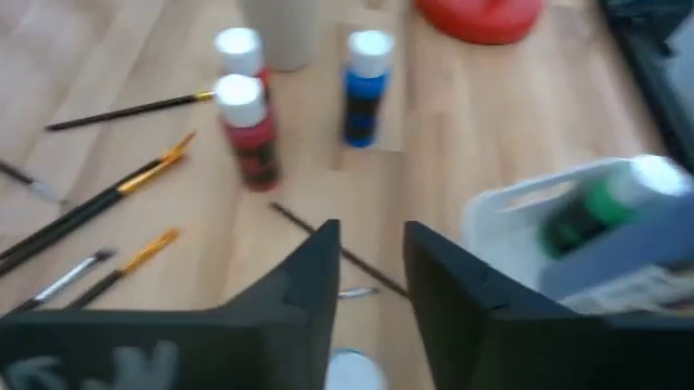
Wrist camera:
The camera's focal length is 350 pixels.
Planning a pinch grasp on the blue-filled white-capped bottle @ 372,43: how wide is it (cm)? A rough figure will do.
3 centimetres
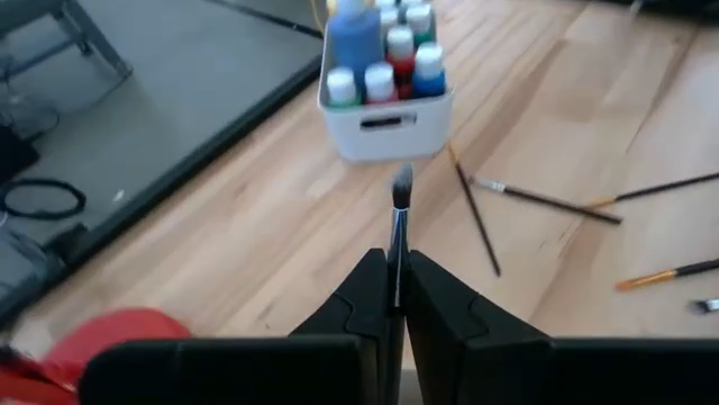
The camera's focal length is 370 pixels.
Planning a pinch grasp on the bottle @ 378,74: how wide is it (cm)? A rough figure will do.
3 centimetres
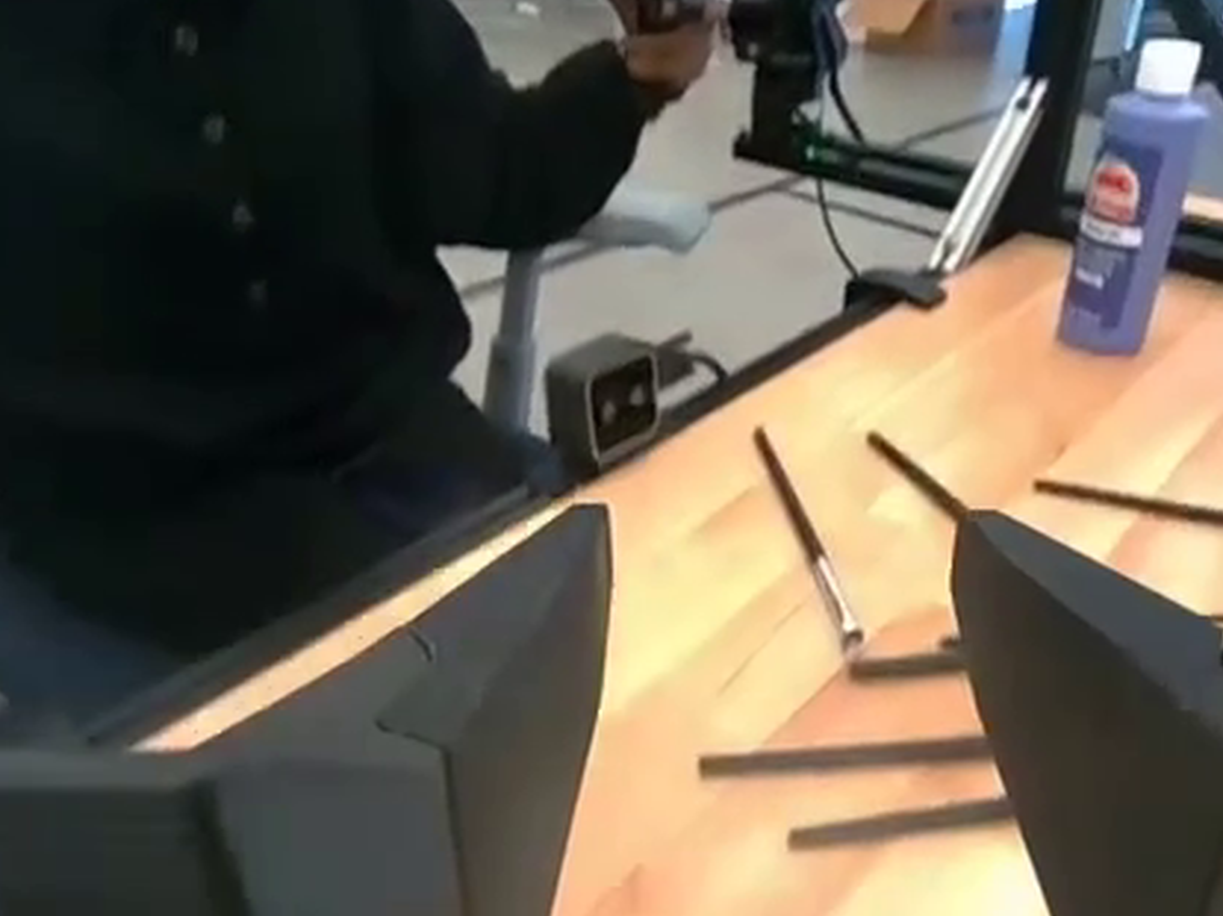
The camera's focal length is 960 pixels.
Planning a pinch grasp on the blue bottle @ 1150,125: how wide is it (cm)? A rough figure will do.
5 centimetres
